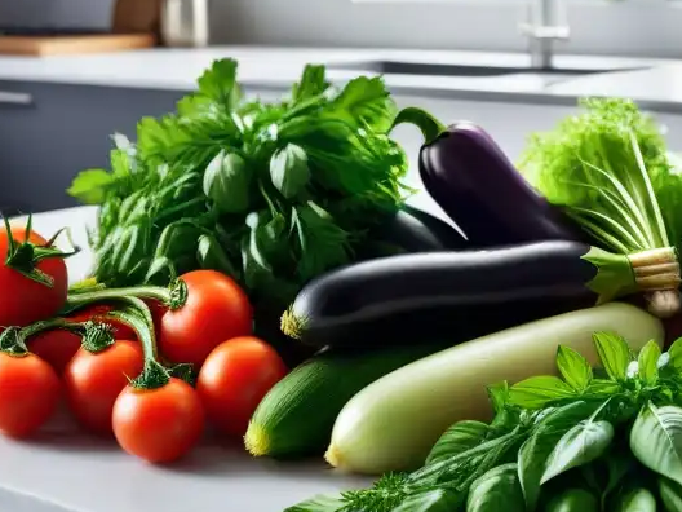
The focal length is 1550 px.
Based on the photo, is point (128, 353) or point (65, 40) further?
point (65, 40)

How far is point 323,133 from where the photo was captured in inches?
44.9

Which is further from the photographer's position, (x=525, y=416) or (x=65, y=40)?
(x=65, y=40)

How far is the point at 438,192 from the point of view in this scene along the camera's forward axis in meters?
1.22

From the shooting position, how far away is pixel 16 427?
3.41ft

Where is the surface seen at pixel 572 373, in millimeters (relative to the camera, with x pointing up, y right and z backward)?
(-65, 129, -859)

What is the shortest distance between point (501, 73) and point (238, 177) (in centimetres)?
285

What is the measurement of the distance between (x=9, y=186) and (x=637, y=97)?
1778 mm

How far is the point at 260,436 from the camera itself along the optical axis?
982mm

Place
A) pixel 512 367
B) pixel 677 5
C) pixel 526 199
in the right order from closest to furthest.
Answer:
1. pixel 512 367
2. pixel 526 199
3. pixel 677 5

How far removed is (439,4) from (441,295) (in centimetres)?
332

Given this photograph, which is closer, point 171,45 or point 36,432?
point 36,432

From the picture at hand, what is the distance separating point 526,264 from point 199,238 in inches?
9.5

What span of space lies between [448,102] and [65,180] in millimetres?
1121

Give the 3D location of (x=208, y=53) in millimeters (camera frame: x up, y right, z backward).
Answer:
(560, -366, -4290)

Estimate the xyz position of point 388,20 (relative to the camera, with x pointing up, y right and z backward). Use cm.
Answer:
(67, 13, -439)

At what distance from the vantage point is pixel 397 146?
46.1 inches

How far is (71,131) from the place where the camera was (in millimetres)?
3797

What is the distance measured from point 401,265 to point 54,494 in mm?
277

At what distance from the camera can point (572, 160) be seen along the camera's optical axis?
1.27 m

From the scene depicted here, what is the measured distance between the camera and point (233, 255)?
1.15m

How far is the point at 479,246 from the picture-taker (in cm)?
122

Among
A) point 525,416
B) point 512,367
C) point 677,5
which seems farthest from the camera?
point 677,5
